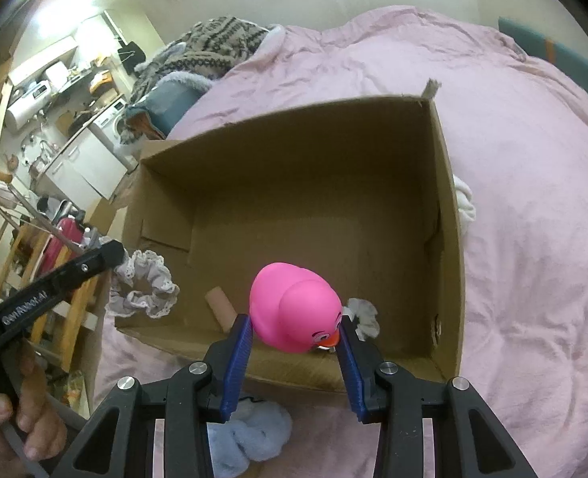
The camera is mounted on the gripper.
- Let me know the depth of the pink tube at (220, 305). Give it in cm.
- 25.2 centimetres
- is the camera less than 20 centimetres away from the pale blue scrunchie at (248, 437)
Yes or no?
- yes
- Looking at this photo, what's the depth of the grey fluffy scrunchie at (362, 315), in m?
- 0.199 metres
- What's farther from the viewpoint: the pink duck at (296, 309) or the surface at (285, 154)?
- the surface at (285, 154)
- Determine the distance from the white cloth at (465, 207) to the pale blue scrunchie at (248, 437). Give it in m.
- 0.275 metres
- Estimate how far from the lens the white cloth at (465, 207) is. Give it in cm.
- 20.4 centimetres
